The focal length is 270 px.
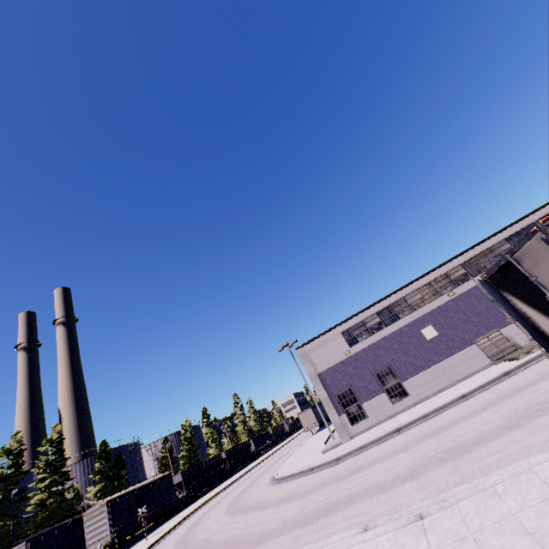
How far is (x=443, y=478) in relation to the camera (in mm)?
8031

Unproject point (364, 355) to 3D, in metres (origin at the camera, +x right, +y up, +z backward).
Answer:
(7.38, -6.61, -22.38)

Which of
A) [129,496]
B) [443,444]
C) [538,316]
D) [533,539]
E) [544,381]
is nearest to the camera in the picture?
[533,539]

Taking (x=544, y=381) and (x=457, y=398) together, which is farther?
(x=457, y=398)

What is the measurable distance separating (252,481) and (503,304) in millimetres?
33188

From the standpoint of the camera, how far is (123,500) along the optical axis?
3066cm

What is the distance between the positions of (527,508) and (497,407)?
858 centimetres

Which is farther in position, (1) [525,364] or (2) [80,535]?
(2) [80,535]

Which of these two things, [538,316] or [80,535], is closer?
[538,316]

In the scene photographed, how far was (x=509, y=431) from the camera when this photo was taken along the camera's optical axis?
8703 millimetres

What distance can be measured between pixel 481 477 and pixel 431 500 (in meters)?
1.28

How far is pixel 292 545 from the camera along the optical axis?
8.96 metres

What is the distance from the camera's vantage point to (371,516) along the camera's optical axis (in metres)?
8.06

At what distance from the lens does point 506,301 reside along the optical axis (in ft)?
19.6

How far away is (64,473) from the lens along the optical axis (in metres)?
37.2

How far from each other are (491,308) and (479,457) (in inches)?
651

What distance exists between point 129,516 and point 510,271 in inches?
1652

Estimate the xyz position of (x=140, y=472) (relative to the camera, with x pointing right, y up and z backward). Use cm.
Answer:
(-2604, -3836, -5325)

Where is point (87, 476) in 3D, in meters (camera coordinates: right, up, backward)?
(-31.88, -34.36, -46.69)

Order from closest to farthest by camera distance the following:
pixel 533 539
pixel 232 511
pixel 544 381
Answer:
pixel 533 539, pixel 544 381, pixel 232 511

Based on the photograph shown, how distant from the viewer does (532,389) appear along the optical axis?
11.4 meters

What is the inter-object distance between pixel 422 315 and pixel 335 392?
9328mm

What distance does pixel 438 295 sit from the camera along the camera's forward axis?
22266 mm
